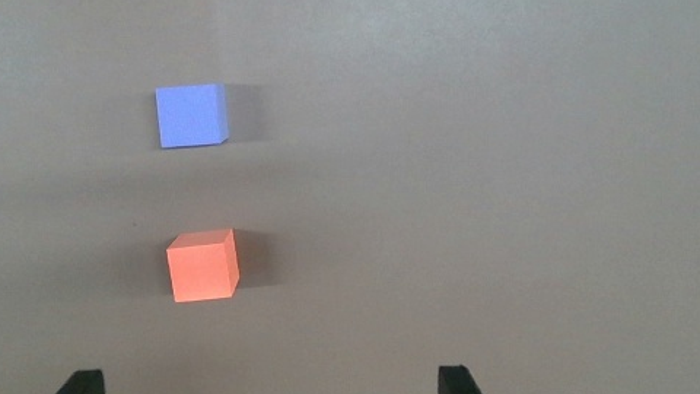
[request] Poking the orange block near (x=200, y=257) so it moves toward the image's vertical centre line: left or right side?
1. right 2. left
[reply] 2. left
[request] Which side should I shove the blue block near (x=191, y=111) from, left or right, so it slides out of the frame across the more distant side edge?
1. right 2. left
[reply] 2. left
